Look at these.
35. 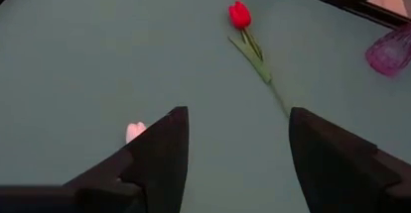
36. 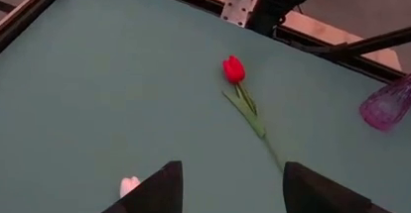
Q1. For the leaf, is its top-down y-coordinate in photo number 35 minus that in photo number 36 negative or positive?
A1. Negative

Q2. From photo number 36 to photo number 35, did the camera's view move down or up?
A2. Down

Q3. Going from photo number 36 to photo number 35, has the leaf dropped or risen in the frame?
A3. Risen

